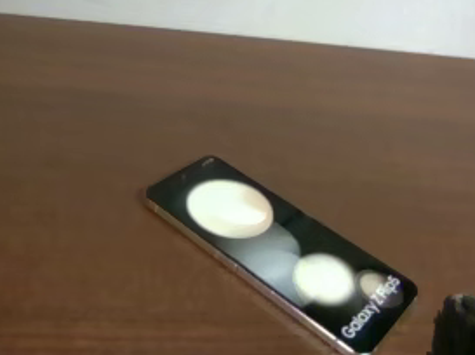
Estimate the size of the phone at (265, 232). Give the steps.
Real size ≈ 16.7 cm
Edge pixels: (181, 169), (390, 328)
Size in the image = √((390 − 181)² + (328 − 169)²) = 263 px
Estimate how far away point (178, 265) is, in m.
0.334
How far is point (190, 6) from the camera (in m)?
0.613
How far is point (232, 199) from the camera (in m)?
0.381
